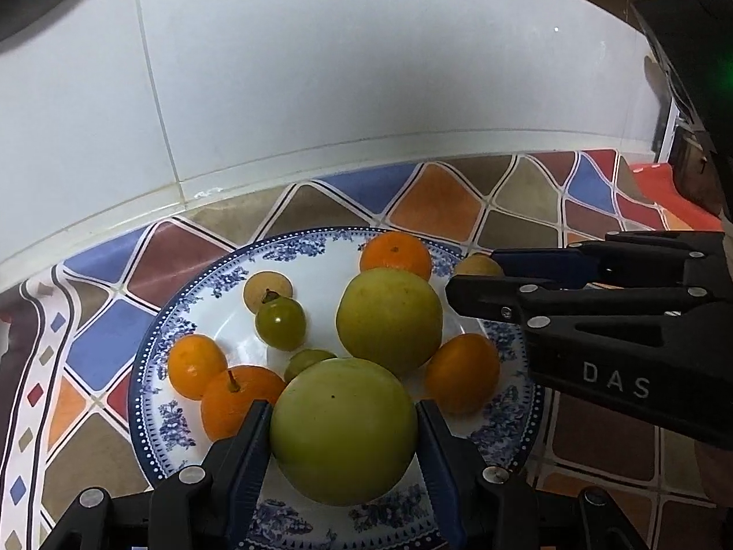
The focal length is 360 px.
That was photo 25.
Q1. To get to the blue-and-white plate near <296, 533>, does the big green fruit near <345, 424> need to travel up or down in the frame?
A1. down

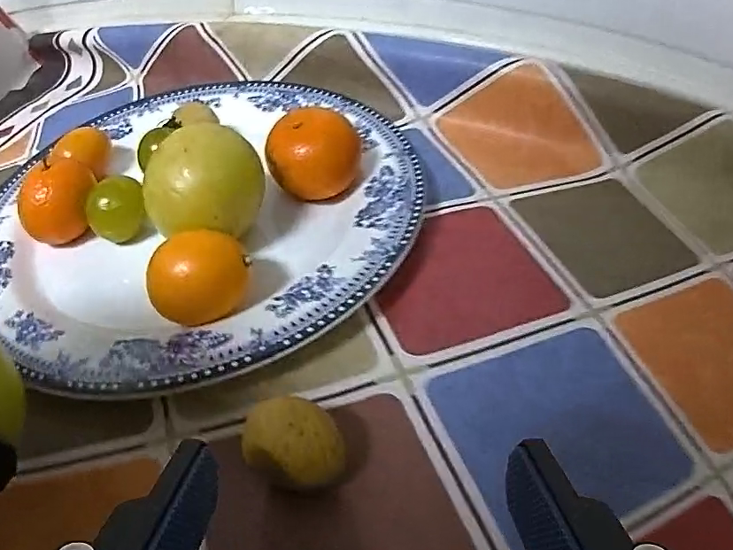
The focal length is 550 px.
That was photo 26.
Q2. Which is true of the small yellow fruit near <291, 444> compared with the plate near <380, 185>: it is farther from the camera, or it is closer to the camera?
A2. closer

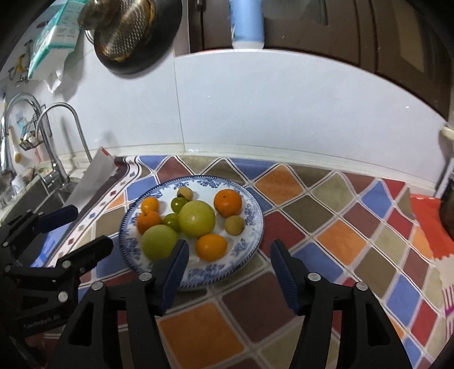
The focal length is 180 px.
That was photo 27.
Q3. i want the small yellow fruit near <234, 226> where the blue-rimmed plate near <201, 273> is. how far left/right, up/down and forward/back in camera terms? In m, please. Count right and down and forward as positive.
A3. (-0.039, +0.049, -0.044)

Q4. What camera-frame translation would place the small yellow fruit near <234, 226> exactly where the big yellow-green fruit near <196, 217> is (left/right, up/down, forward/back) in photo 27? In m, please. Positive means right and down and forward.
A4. (-0.047, -0.013, -0.016)

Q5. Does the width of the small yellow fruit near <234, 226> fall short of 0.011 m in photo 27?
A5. Nope.

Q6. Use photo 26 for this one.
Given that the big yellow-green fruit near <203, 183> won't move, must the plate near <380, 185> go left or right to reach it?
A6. left

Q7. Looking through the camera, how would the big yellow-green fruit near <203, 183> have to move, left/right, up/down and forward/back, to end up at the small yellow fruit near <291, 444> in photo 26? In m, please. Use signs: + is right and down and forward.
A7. (+0.039, +0.079, -0.051)

